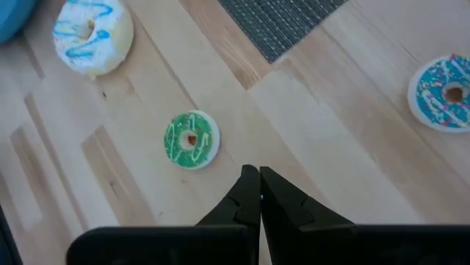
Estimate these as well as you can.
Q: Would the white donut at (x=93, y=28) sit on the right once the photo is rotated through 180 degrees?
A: yes
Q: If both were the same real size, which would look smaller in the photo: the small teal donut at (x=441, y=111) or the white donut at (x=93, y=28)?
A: the white donut
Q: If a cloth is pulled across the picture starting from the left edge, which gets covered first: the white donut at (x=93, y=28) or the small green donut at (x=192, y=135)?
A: the white donut
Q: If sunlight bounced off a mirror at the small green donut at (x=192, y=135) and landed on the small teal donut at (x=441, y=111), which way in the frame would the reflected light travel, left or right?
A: right
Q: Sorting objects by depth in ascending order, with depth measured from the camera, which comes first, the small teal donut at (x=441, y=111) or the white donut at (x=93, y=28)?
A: the small teal donut
